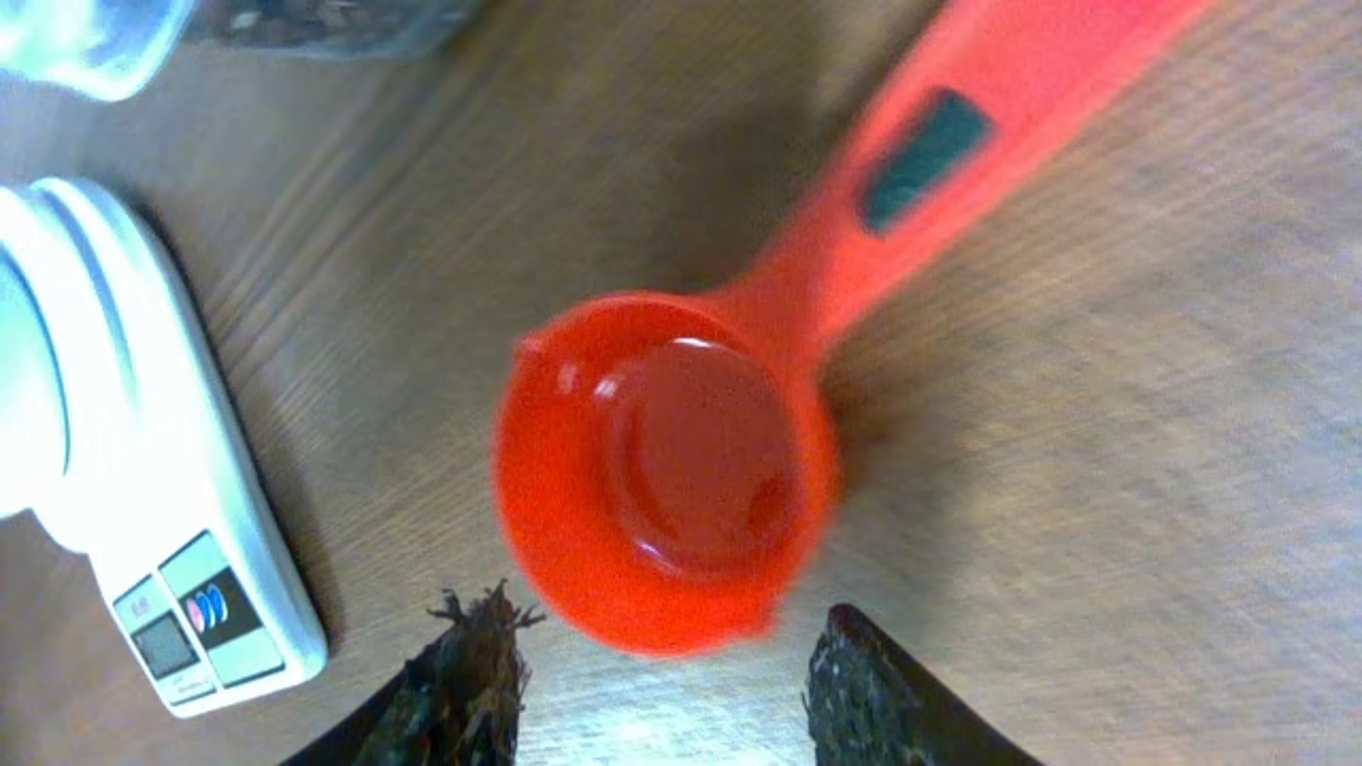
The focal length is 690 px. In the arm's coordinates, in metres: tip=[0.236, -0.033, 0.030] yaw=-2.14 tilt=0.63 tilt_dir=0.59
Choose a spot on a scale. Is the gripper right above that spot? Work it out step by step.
Scale: pixel (124, 458)
Going straight down, the gripper lands at: (784, 547)
Offset right in the picture ≈ -0.247 m
Offset up in the picture ≈ -0.022 m, ignoring height (the point only appears above the landing spot because of the viewpoint)
Picture right, in the arm's axes = (cos(yaw), sin(yaw)) = (cos(-2.14), sin(-2.14)) = (-0.539, -0.842)
Picture up, in the arm's axes = (-sin(yaw), cos(yaw)) = (0.842, -0.539)
Move = offset right × picture right + offset up × picture up = -0.247 × (-0.539, -0.842) + (-0.022) × (0.842, -0.539) = (0.115, 0.220) m
New position = tip + move = (0.236, -0.033) + (0.115, 0.220) = (0.351, 0.187) m
Distance to move = √(0.115² + 0.220²) = 0.248 m
Lined up (within 0.02 m)? 0.248 ≥ 0.02, so no
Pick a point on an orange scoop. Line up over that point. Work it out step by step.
Orange scoop: pixel (669, 447)
Going straight down, the gripper lands at: (784, 547)
Offset right in the picture ≈ -0.024 m
Offset up in the picture ≈ 0.014 m
Picture right, in the arm's axes = (cos(yaw), sin(yaw)) = (cos(-2.14), sin(-2.14)) = (-0.539, -0.842)
Picture up, in the arm's axes = (-sin(yaw), cos(yaw)) = (0.842, -0.539)
Move = offset right × picture right + offset up × picture up = -0.024 × (-0.539, -0.842) + 0.014 × (0.842, -0.539) = (0.025, 0.013) m
New position = tip + move = (0.236, -0.033) + (0.025, 0.013) = (0.261, -0.020) m
Distance to move = √(0.025² + 0.013²) = 0.028 m
Already lined up (within 0.02 m)? 0.028 ≥ 0.02, so no
